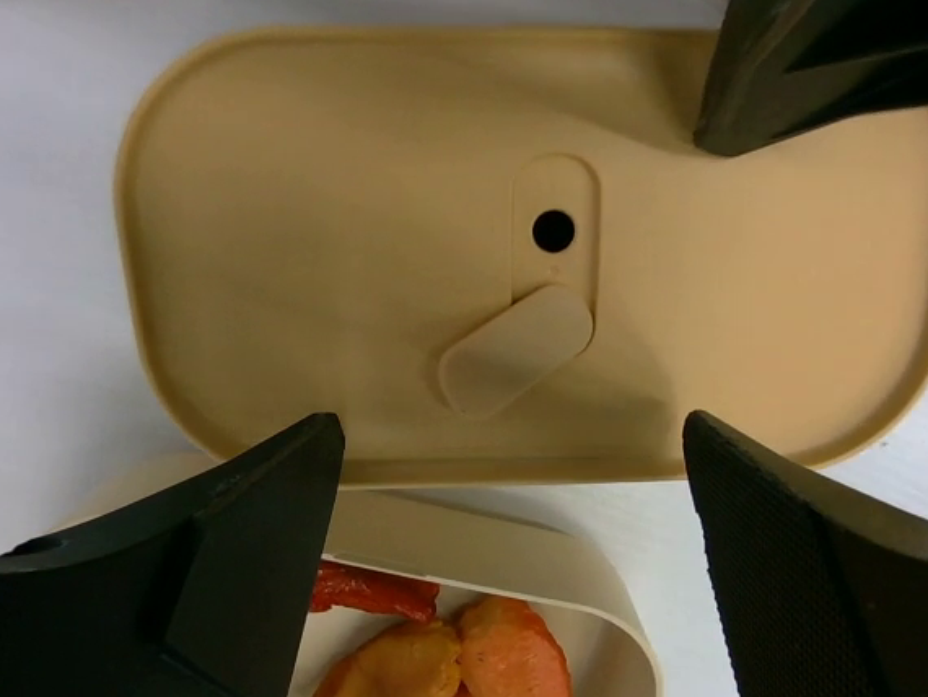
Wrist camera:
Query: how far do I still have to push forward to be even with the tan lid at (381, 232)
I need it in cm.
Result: 2.7cm
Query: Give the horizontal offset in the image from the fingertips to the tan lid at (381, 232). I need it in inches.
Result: 1.1in to the left
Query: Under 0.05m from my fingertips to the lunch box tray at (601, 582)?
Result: no
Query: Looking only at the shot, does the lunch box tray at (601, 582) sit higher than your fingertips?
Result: no
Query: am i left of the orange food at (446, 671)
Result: no
